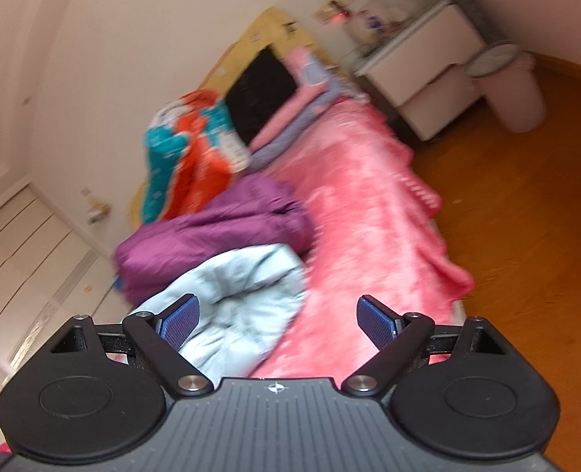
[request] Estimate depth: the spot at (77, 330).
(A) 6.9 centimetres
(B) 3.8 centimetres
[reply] A
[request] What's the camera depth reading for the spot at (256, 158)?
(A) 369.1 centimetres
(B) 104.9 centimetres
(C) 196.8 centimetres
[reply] B
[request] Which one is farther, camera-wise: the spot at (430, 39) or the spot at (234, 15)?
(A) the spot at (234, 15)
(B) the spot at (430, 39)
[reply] A
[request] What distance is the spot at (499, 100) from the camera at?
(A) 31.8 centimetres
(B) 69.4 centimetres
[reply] B
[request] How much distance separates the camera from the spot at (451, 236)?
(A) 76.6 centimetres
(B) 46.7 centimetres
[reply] A
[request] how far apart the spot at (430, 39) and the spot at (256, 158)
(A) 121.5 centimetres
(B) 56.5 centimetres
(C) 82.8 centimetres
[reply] C
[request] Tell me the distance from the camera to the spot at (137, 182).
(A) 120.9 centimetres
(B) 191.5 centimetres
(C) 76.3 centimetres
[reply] B
